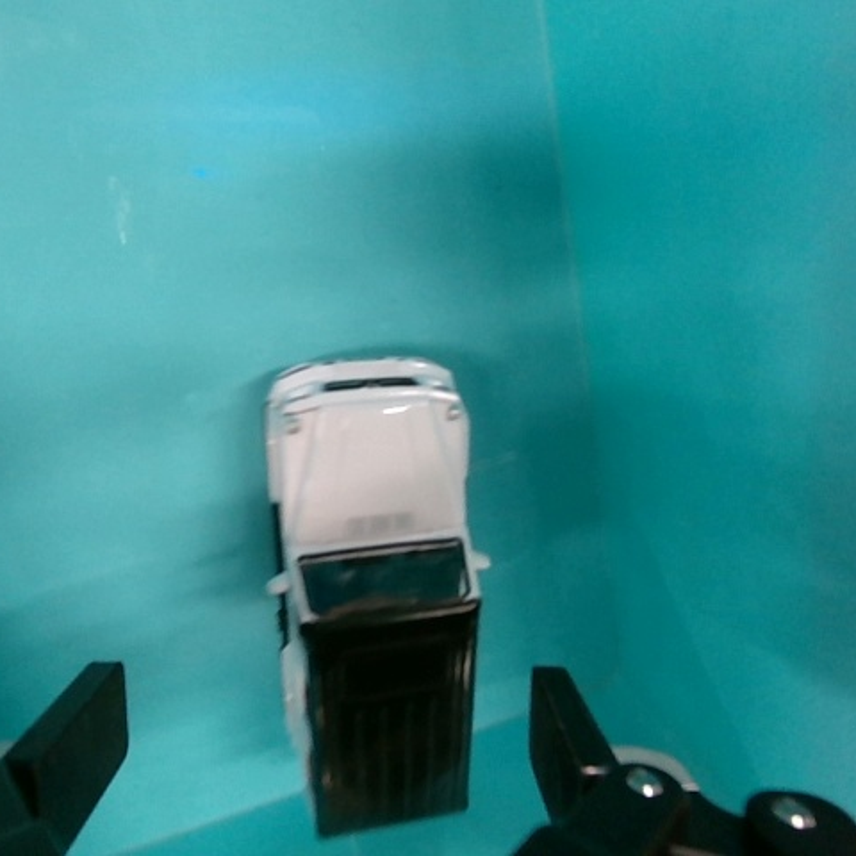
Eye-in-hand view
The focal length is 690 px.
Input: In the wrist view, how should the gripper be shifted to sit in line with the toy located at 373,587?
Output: right by 0.9 cm; up by 2.1 cm
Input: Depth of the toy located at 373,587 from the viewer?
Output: 16.8 cm
